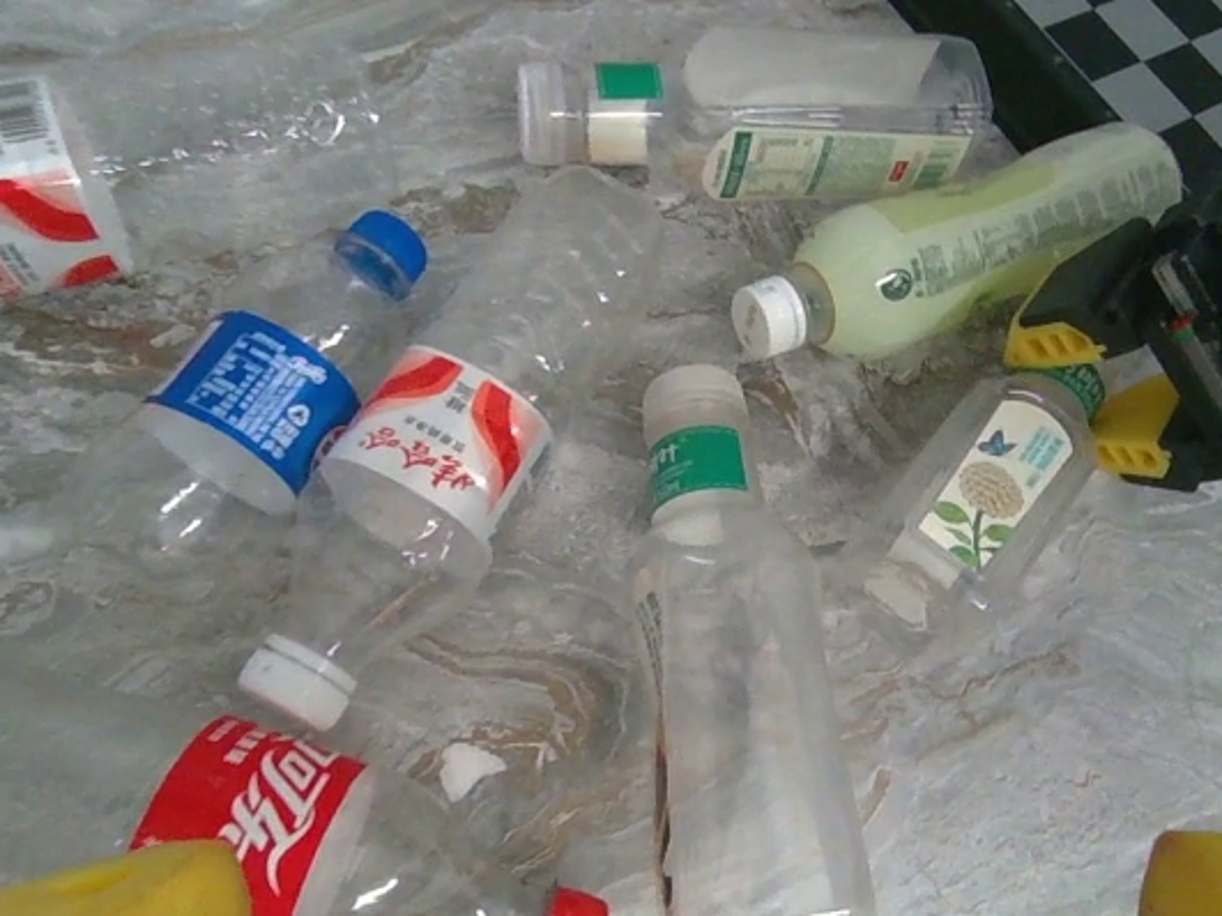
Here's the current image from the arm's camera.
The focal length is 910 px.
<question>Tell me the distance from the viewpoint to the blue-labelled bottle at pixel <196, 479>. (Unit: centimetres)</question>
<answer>I'd estimate 32.9 centimetres.</answer>
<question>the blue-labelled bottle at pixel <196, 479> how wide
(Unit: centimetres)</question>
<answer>I'd estimate 5.2 centimetres.</answer>
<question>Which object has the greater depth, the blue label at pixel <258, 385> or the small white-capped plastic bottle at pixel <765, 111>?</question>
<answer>That's the small white-capped plastic bottle.</answer>
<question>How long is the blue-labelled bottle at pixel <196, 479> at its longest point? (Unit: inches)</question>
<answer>Maybe 6.1 inches.</answer>
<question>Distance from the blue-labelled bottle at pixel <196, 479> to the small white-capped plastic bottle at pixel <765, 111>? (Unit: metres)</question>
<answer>Roughly 0.272 metres.</answer>
